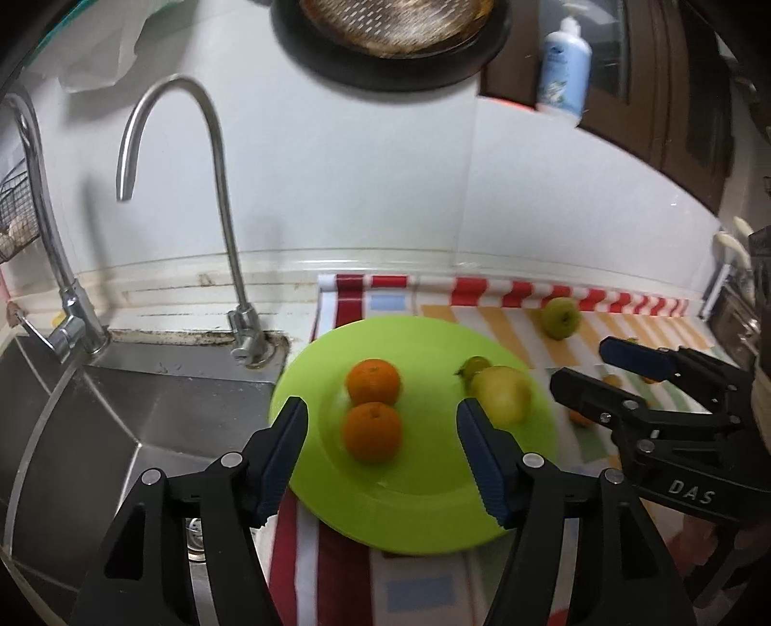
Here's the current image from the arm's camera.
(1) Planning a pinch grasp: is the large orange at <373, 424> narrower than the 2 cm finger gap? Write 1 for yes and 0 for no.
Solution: 0
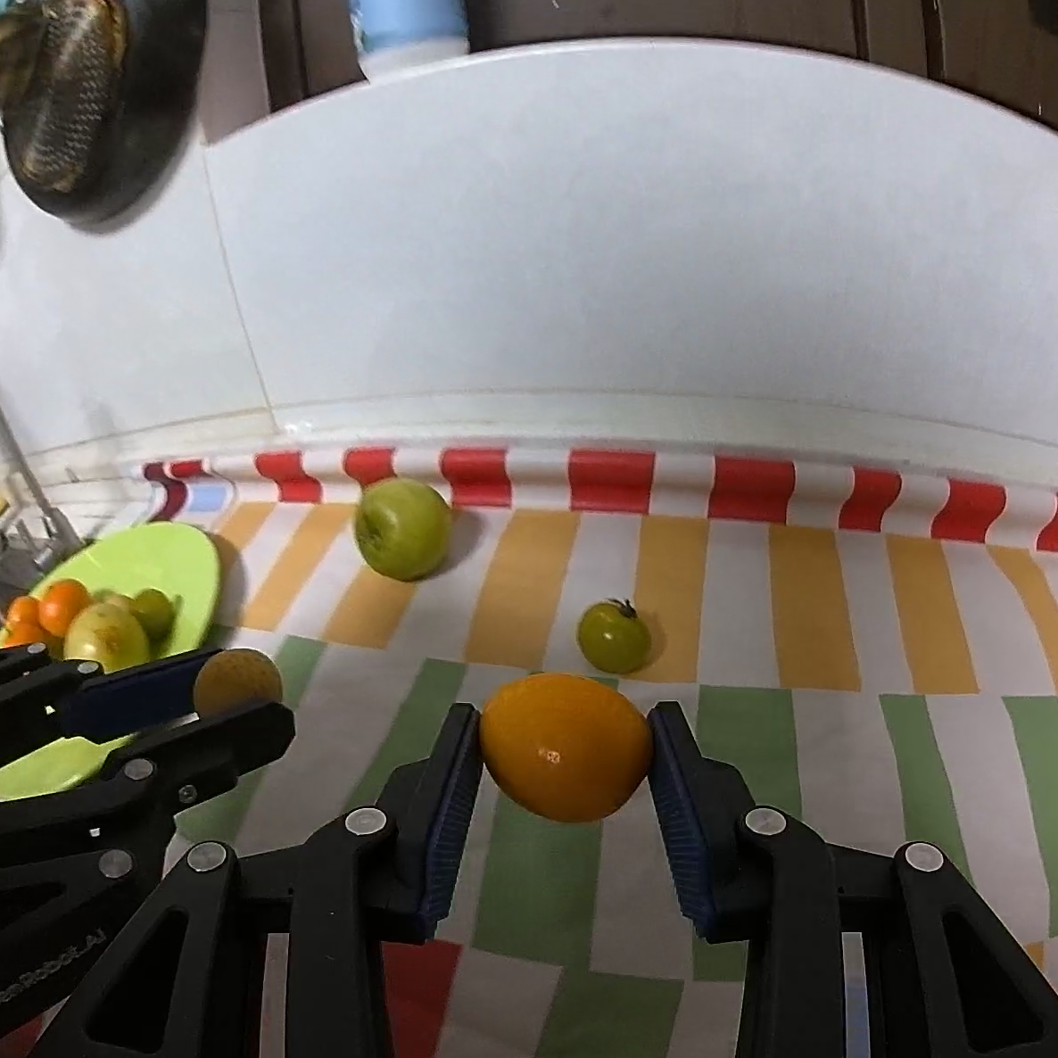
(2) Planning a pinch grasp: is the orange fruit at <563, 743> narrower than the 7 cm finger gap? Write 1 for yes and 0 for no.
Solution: 1
